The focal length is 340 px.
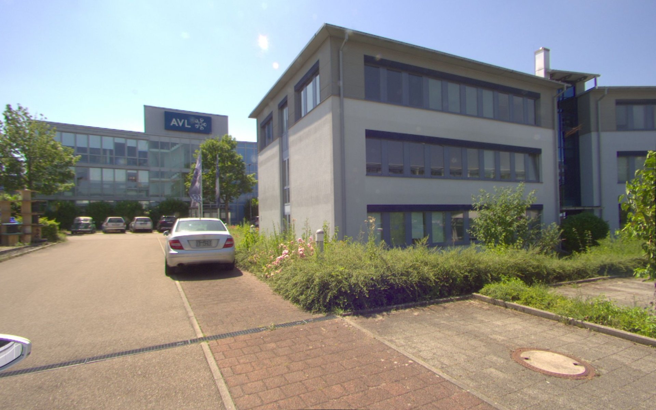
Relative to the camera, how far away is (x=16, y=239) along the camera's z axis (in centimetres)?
1744

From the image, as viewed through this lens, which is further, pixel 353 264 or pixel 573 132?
pixel 573 132

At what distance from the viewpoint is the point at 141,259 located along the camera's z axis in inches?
467

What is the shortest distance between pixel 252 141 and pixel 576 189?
3806cm

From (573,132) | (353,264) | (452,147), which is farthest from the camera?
(573,132)

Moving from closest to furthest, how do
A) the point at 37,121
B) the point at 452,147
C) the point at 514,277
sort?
the point at 514,277
the point at 452,147
the point at 37,121

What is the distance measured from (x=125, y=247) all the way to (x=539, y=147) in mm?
23454

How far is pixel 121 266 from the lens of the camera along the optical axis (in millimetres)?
10291

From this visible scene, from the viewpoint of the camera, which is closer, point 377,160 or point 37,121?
point 377,160

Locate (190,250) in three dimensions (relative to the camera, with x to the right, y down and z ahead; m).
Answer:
(-3.37, 0.93, 8.16)

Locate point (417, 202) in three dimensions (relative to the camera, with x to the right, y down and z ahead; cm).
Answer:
(420, -39, 1586)

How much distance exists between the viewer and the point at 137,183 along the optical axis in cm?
4071

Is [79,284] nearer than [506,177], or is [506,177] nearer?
[79,284]

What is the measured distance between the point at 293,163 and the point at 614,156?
2021 centimetres

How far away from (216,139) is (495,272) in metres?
35.9

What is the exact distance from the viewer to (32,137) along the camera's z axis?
89.3 feet

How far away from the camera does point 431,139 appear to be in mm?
16308

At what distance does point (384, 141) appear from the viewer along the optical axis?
15.3 metres

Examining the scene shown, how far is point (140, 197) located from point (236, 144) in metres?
13.8

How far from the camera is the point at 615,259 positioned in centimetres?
941

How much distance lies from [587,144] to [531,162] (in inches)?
192

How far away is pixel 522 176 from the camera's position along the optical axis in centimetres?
1985

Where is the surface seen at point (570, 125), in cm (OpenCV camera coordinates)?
(1632, -552, 2259)
